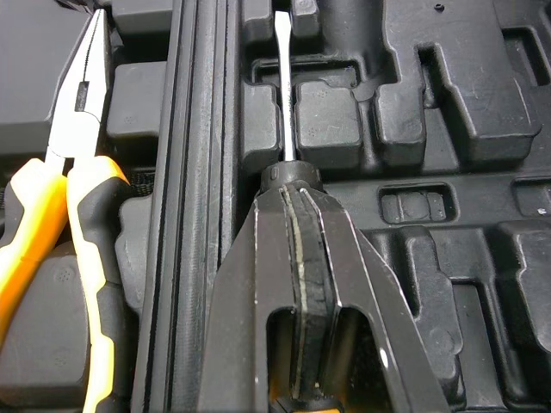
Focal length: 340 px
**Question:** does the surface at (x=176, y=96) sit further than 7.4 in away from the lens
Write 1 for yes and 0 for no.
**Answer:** 0

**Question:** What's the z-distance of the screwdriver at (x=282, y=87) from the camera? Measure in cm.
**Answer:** ~12 cm

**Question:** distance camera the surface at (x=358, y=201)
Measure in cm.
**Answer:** ~11 cm

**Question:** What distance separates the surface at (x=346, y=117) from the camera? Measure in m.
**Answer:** ~0.11 m

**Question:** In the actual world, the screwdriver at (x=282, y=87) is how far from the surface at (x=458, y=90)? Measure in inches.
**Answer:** ~2 in

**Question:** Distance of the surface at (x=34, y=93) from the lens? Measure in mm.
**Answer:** ~119 mm

